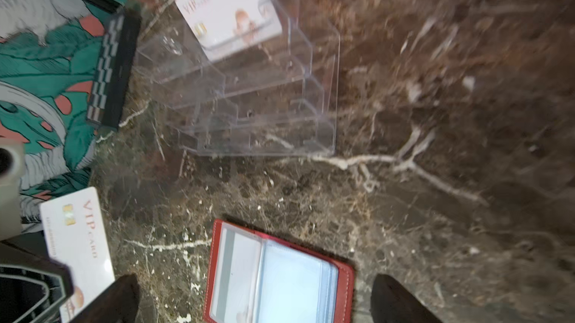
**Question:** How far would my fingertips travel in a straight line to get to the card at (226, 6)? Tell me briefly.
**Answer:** Around 7.0 inches, I'd say.

